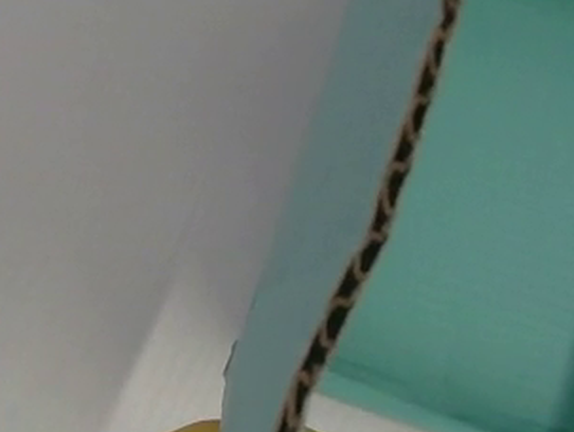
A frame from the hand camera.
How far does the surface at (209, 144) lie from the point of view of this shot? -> Roughly 22.7 cm
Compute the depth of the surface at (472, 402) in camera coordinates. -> Roughly 22.5 cm
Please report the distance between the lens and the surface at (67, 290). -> Roughly 21.6 cm
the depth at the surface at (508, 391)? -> Roughly 22.7 cm
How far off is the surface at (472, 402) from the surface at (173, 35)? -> Roughly 14.3 cm
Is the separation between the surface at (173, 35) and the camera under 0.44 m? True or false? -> True
